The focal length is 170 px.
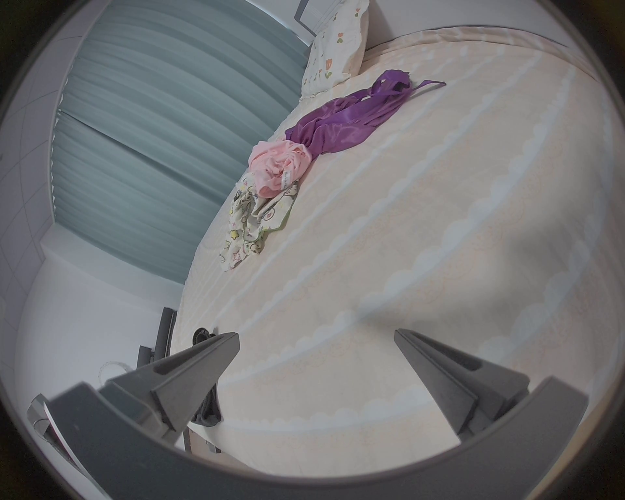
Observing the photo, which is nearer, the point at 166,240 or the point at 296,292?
the point at 296,292

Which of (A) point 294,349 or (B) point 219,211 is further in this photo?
(B) point 219,211

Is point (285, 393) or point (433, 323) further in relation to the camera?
point (285, 393)

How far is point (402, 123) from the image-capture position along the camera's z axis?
0.184 metres

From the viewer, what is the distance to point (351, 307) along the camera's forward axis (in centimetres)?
14.5

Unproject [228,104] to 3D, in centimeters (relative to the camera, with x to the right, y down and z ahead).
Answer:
(-67.2, -117.5, 100.5)

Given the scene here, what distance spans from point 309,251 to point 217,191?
1.703 m

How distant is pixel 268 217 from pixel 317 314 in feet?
0.663

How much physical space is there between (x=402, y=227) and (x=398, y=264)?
35 millimetres

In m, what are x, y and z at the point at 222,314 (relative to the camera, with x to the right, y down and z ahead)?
(-0.209, 0.149, 0.354)

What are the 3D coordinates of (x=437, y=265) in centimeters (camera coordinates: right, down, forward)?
(9.2, 1.1, 10.6)

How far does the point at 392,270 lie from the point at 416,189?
0.082 meters

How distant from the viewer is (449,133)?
12.8 cm

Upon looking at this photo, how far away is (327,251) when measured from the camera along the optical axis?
195 mm

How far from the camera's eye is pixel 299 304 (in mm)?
194

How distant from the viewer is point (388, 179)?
0.170 meters

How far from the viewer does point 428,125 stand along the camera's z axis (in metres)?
0.151

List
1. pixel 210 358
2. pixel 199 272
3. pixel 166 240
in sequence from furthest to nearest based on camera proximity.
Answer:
1. pixel 166 240
2. pixel 199 272
3. pixel 210 358

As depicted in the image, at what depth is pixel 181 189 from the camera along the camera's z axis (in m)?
1.378

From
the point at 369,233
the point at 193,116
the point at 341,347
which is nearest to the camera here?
the point at 341,347

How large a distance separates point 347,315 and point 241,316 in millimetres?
225

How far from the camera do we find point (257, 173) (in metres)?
0.316

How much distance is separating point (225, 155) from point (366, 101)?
4.977ft
